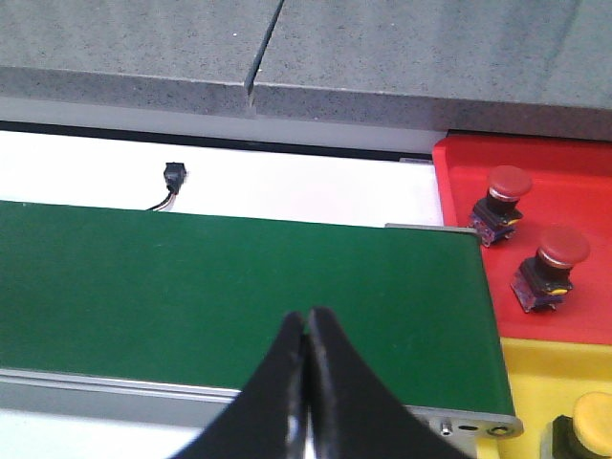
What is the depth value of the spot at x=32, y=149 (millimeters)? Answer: 570mm.
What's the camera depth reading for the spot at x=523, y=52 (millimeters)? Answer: 551mm.
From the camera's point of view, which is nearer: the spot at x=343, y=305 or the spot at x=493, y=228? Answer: The spot at x=343, y=305.
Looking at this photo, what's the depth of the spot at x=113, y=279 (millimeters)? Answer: 354mm.
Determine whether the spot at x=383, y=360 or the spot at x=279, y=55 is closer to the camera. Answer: The spot at x=383, y=360.
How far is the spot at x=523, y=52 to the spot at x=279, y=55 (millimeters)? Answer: 282mm.
